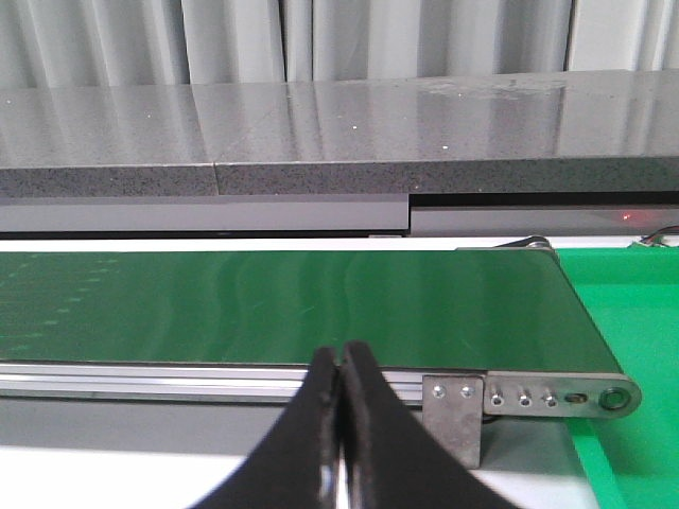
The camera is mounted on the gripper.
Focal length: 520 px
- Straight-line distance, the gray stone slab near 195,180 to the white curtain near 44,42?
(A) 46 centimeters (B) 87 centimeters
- B
